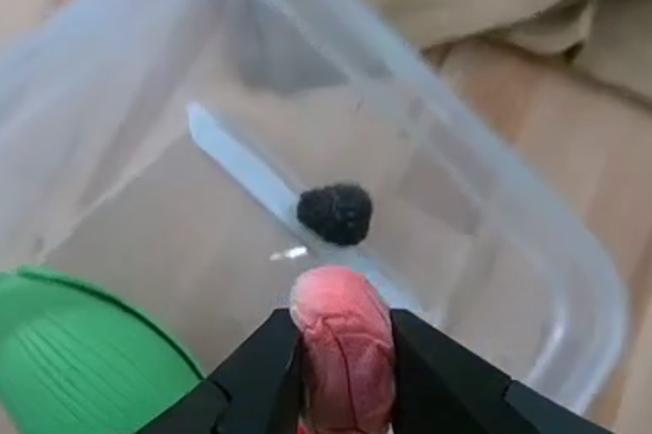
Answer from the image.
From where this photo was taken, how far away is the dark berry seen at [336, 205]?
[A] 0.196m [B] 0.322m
A
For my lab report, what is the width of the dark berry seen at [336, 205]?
0.027m
